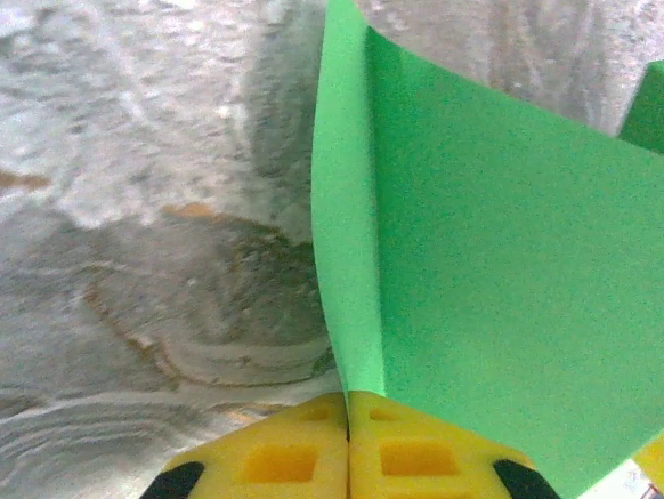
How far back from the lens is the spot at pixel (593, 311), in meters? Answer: 0.075 m
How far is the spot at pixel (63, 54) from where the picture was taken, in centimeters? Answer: 6.1 cm
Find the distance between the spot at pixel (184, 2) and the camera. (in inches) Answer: 2.6 in
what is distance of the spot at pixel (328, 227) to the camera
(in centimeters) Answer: 8.8 cm
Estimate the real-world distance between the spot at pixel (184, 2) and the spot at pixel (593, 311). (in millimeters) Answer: 82 mm
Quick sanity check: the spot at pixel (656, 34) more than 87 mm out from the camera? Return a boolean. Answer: True
